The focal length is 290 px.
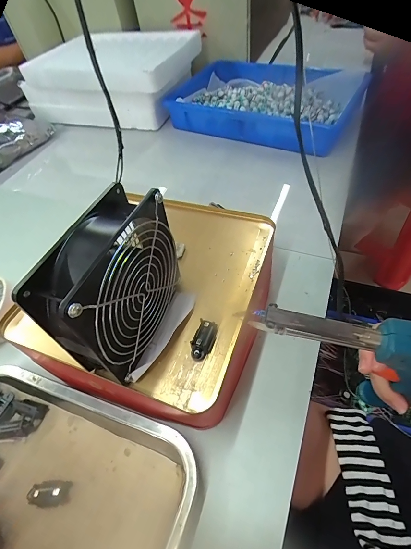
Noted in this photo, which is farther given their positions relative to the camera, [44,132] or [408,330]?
[44,132]

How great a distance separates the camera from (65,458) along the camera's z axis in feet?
0.904

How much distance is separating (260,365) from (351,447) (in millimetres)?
202

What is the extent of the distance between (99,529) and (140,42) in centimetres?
93.2

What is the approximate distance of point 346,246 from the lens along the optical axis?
131.6 centimetres

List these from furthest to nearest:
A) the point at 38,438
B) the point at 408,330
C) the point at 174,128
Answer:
the point at 174,128 > the point at 38,438 > the point at 408,330

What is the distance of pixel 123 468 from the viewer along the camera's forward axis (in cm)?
26.6

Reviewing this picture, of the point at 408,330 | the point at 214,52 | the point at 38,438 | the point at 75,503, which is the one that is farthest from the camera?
the point at 214,52

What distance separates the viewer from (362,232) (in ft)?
4.195

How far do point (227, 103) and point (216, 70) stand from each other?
0.655ft

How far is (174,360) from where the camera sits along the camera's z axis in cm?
26.1

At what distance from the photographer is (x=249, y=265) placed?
0.317m

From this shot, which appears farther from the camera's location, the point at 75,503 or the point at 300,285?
the point at 300,285

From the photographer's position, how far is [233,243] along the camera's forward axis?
0.338 meters

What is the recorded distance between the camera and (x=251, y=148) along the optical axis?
585mm

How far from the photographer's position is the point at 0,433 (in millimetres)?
281

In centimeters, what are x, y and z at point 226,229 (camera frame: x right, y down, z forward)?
(2.5, -5.5, 35.7)

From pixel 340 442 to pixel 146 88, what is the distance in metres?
0.672

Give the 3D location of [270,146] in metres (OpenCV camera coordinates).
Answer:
(0.126, -0.247, 0.566)

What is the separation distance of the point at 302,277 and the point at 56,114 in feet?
2.235

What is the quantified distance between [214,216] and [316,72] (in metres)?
0.470

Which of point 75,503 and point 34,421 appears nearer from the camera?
point 75,503

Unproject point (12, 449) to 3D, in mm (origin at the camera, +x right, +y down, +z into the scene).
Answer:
(-186, 169, 284)
